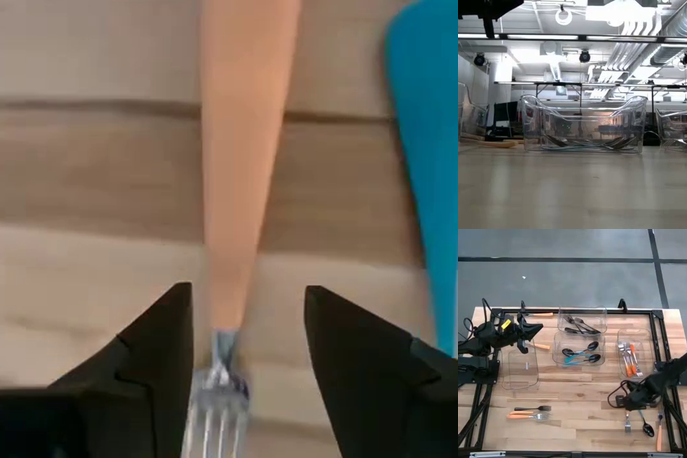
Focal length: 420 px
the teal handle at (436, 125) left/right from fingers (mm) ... 39 right
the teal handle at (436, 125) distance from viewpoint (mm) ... 96
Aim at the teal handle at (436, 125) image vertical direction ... up
